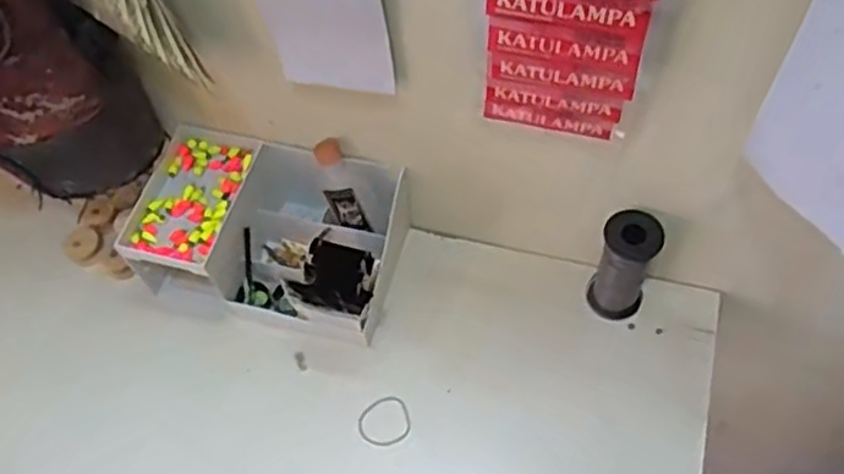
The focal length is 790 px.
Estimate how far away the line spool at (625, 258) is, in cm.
70.3
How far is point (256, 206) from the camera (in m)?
0.71
